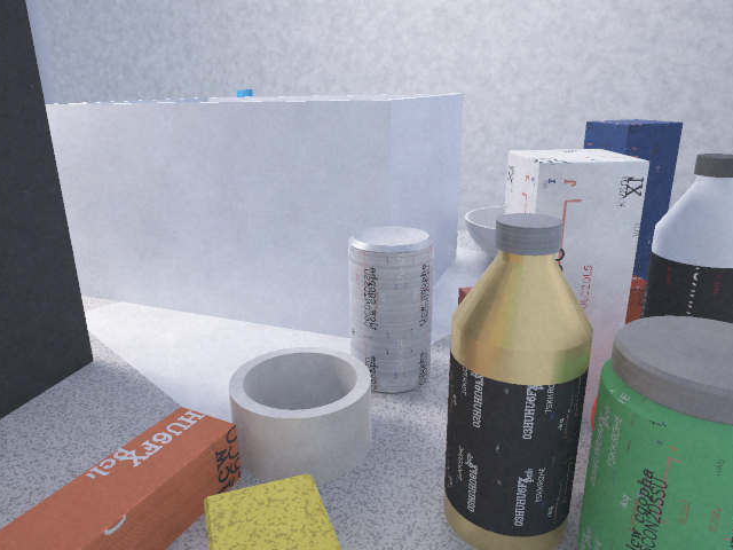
Operator: distance from camera to the spot at pixel (472, 462), in centimeters?
Robot: 27.8 cm
Operator: distance from camera to the spot at pixel (273, 437), in centimeters?
Robot: 32.6 cm
Operator: distance from camera to the can @ (392, 305), in centimeters?
Robot: 40.7 cm
Operator: distance from camera to the bottle @ (515, 394), in centimeters?
Robot: 25.4 cm
Operator: distance from camera to the jar @ (700, 439), in centimeters?
Robot: 21.2 cm
Operator: distance from camera to the spot at pixel (669, 334), in centimeters?
Robot: 25.2 cm
